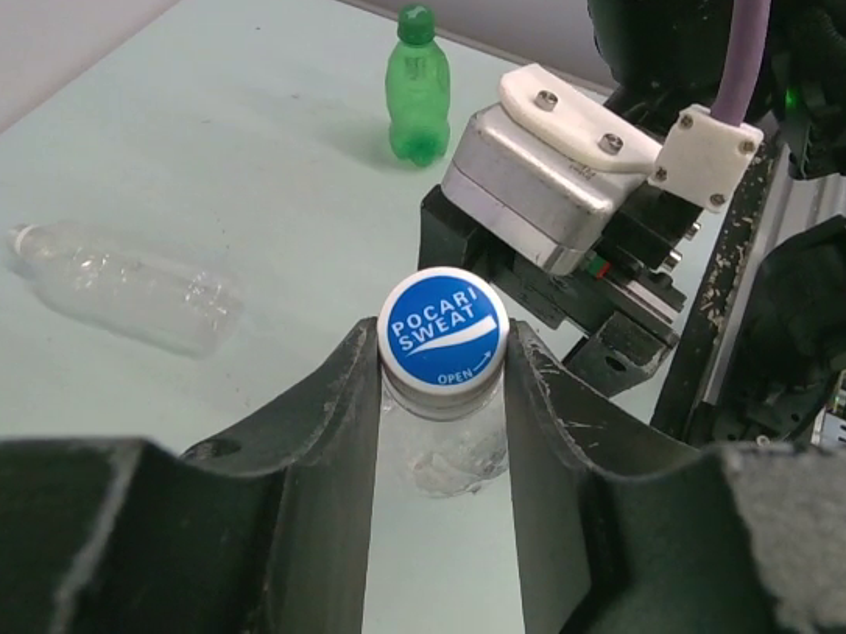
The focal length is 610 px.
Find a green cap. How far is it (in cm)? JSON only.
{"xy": [418, 25], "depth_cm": 49.7}
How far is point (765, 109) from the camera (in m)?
0.244
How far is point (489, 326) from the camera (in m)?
0.134
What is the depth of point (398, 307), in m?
0.136
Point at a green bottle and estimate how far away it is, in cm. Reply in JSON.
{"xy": [418, 77], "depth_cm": 53.6}
